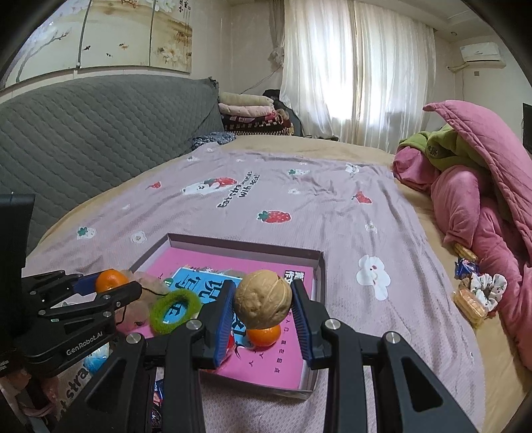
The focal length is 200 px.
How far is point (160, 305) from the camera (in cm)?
24.1
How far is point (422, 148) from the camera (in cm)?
63.2
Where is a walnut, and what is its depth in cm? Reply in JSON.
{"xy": [263, 298], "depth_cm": 10.0}
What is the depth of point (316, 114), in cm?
225.7
